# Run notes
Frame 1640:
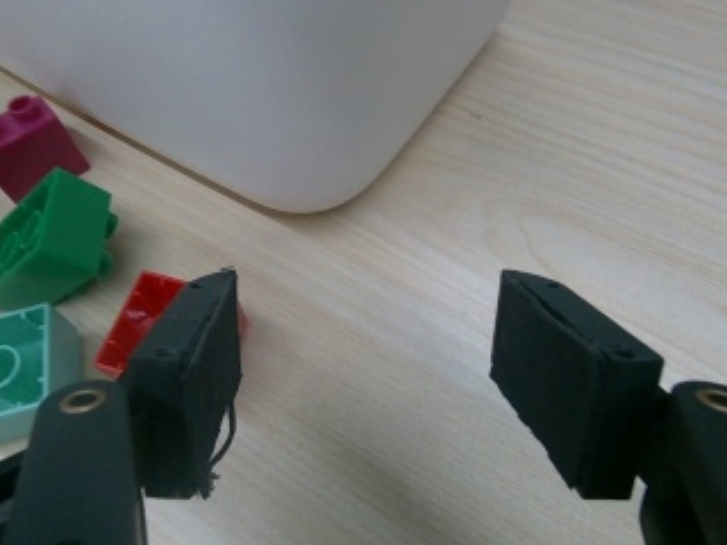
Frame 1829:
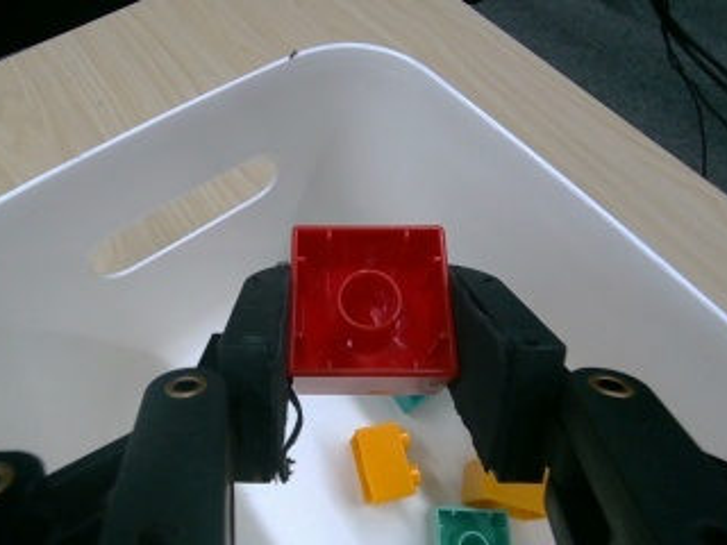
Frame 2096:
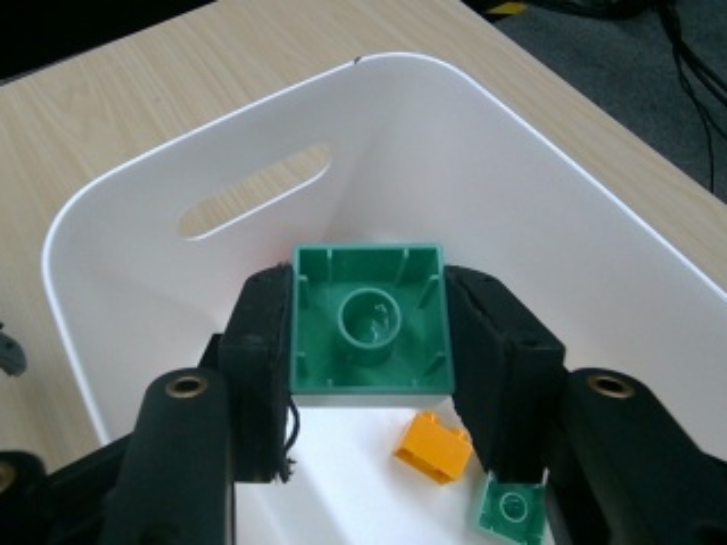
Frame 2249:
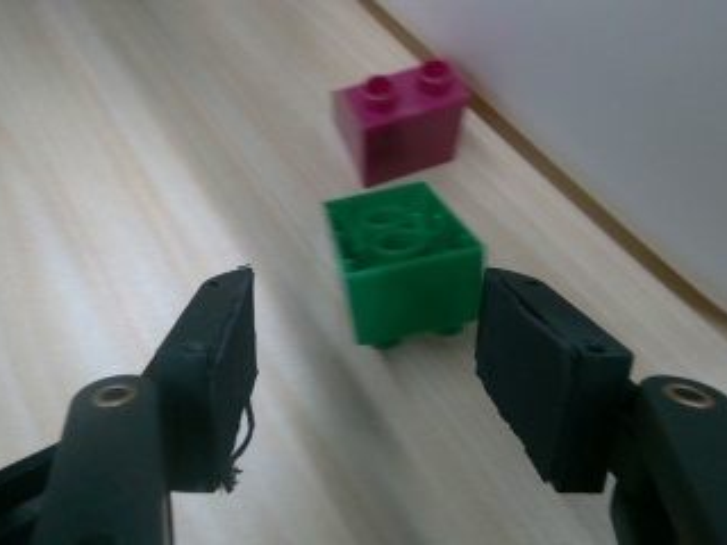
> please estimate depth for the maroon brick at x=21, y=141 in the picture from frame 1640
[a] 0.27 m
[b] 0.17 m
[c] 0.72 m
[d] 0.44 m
[b] 0.17 m
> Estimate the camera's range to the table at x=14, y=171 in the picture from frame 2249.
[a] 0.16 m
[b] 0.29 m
[a] 0.16 m
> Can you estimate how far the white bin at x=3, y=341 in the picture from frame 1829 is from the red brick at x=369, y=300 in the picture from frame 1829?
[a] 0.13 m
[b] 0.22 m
[a] 0.13 m
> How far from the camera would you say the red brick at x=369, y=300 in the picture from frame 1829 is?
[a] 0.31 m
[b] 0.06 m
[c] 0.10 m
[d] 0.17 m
[c] 0.10 m
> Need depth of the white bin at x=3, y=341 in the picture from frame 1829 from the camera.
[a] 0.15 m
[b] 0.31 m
[a] 0.15 m
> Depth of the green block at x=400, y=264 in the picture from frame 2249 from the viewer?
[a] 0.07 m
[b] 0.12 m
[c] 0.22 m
[b] 0.12 m
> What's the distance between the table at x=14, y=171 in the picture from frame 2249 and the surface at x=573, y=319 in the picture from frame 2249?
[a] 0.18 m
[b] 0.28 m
[a] 0.18 m
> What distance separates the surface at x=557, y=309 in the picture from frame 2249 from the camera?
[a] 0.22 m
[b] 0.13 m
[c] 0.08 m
[c] 0.08 m
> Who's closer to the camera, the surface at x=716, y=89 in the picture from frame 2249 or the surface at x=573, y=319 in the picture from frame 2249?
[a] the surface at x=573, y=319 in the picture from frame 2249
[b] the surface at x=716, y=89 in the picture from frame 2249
[a] the surface at x=573, y=319 in the picture from frame 2249
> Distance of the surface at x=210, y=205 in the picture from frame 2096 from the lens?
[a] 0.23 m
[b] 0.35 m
[b] 0.35 m
